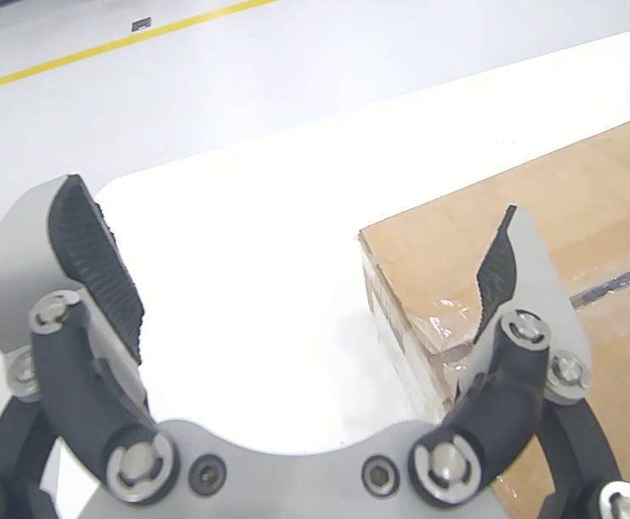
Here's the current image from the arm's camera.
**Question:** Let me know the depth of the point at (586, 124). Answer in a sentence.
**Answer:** The image puts the point at (586, 124) at a depth of 56.3 cm.

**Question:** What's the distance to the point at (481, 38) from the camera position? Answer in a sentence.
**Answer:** The point at (481, 38) has a depth from the camera of 163.8 cm.

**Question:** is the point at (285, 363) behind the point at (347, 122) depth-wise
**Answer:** no

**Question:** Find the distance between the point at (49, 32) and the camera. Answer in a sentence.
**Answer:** Along the camera's viewing axis, the point at (49, 32) is 219.4 cm out.

